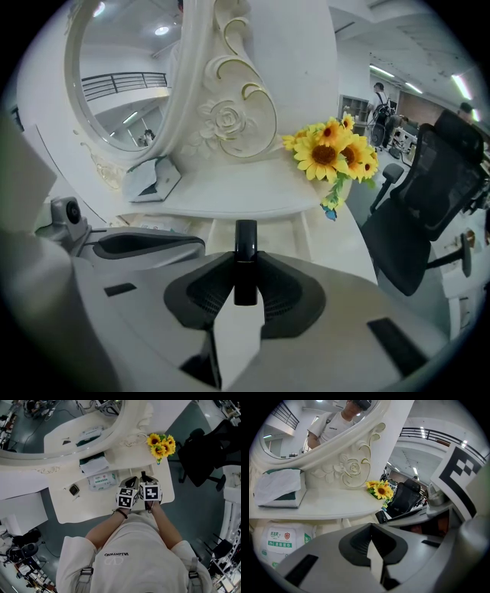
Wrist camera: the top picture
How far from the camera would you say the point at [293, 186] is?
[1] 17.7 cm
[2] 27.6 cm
1
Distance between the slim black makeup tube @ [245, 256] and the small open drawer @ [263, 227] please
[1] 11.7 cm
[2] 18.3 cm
1
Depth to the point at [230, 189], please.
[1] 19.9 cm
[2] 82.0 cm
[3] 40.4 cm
1
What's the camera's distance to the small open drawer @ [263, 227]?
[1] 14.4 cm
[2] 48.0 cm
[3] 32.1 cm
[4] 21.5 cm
4
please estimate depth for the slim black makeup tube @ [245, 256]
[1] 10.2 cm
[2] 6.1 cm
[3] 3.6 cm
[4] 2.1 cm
1
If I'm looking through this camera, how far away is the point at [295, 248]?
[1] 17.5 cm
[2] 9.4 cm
1
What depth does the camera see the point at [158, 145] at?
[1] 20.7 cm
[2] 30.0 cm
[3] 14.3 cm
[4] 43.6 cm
1
